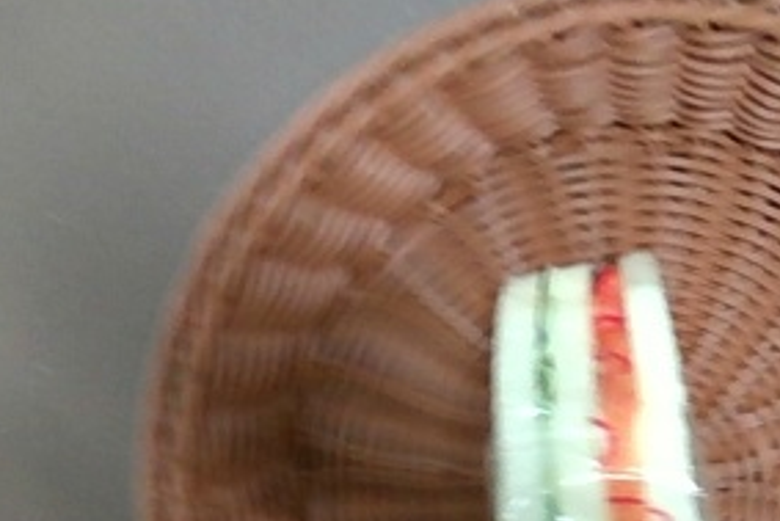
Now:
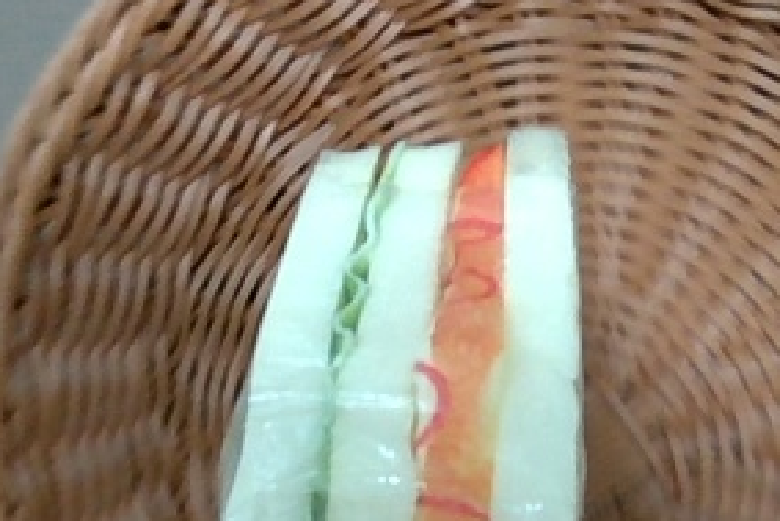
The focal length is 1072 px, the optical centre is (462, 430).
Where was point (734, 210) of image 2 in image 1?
[756, 296]
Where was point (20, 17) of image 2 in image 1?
[161, 129]
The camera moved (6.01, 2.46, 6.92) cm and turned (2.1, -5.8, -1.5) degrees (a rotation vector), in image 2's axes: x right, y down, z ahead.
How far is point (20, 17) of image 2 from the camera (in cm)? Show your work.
Same point in image 1: (161, 129)
Lens distortion: small
Without the rotation = (161, 129) rotated by (-2.1, 5.8, 1.5) degrees = (285, 171)
Disparity in x = 285 − 20 = 265 px
Pixels from centre = 285 − 462 = -177 px
Depth = (focal length × move right − pixels from centre × move ahead) ÷ disparity = (1072 × 6.01 − (-177) × 6.92) ÷ 265 = (6442.72 − (-1224.84)) ÷ 265 = 7667.56 ÷ 265 = 28.9 cm
